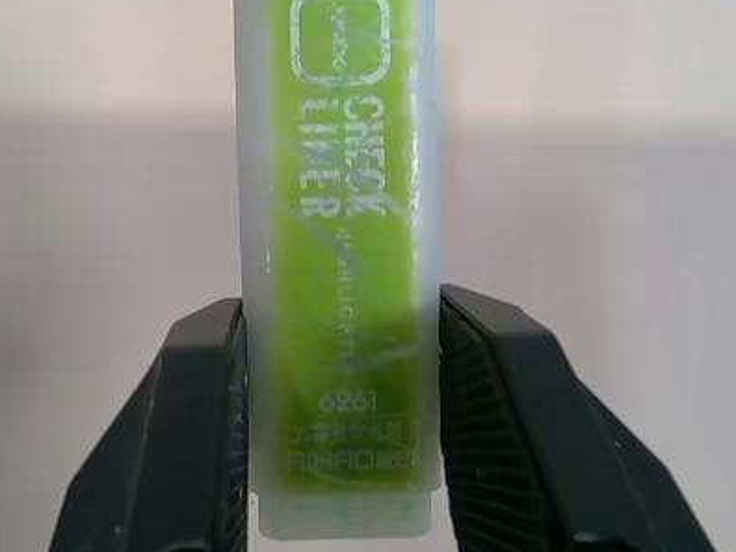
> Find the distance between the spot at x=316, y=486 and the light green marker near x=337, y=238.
around 3.0 centimeters
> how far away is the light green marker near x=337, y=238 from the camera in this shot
around 8.4 centimeters
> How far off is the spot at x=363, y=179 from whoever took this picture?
around 8.3 centimeters
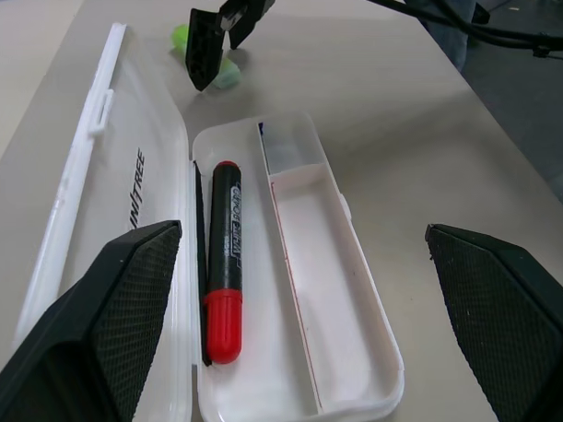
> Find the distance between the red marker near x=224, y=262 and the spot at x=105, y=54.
around 9.9 centimeters
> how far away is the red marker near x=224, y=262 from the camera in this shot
around 16.7 centimeters
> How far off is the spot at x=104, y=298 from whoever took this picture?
around 6.3 centimeters
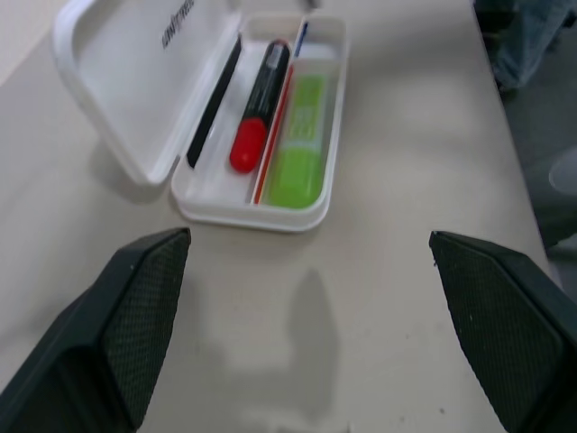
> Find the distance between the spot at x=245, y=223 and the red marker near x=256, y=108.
around 8.6 centimeters
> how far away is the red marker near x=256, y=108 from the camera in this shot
around 23.7 centimeters
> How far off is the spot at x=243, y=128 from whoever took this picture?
around 22.9 centimeters
